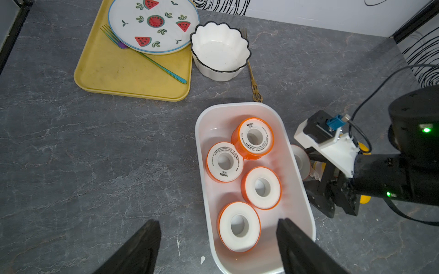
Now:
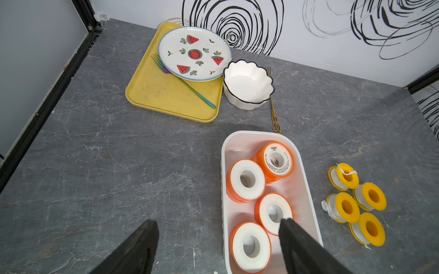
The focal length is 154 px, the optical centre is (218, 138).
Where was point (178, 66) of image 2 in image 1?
[137, 38]
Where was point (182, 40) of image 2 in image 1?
[137, 5]
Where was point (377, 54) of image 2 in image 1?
[362, 1]
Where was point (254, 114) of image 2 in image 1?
[232, 85]
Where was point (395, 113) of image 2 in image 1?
[381, 65]
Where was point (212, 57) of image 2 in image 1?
[177, 22]
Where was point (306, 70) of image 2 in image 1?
[287, 28]
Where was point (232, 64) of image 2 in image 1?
[199, 28]
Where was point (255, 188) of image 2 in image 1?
[235, 168]
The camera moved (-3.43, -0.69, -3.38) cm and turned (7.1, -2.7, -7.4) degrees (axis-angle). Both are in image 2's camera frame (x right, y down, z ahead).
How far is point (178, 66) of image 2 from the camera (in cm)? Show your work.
Match in image 1: (137, 38)
Lens distortion: small, but non-square pixels can throw off triangulation
Depth by eye ≈ 42.0 cm
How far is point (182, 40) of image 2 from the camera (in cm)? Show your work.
Match in image 1: (137, 5)
Lens distortion: small, but non-square pixels can throw off triangulation
Depth by eye ≈ 46.5 cm
